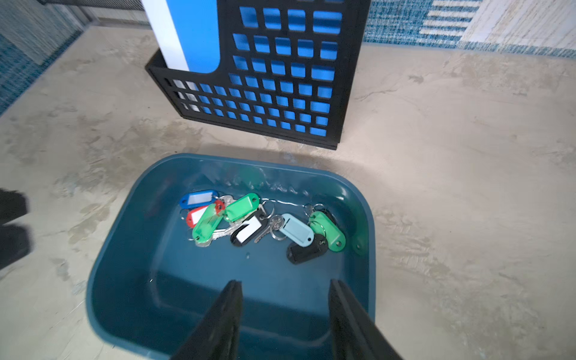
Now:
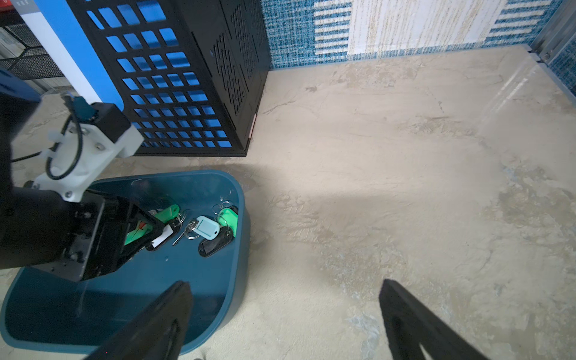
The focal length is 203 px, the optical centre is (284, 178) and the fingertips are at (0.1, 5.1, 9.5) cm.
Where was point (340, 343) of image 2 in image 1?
out of view
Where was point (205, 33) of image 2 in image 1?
out of view
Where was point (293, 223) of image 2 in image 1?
[398, 246]
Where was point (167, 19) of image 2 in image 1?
out of view
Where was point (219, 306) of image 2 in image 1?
[319, 331]
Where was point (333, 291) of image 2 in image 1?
[451, 340]
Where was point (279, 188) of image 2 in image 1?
[379, 199]
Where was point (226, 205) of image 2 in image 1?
[318, 207]
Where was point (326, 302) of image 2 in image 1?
[442, 352]
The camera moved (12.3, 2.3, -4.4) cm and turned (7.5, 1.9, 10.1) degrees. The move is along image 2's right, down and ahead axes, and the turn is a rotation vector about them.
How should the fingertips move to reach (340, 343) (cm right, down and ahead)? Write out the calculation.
Same point in image 1: out of view, so can't triangulate
Depth ≈ 19.9 cm
Right of the camera ≈ 5.5 cm
Down from the camera ≈ 15.2 cm
From the fingertips = (right, down, depth) - fingertips = (5.5, 15.2, 19.9) - (0.1, 5.1, 9.5) = (5.4, 10.1, 10.4) cm
If I closed now, would that point be between the fingertips? no
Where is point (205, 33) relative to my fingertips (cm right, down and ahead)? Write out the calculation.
Same point in image 1: out of view, so can't triangulate
Depth ≈ 21.7 cm
Right of the camera ≈ -8.4 cm
Down from the camera ≈ -14.4 cm
From the fingertips = (right, down, depth) - fingertips = (-8.4, -14.4, 21.7) - (0.1, 5.1, 9.5) = (-8.5, -19.5, 12.2) cm
If I closed now, would that point be between the fingertips? no
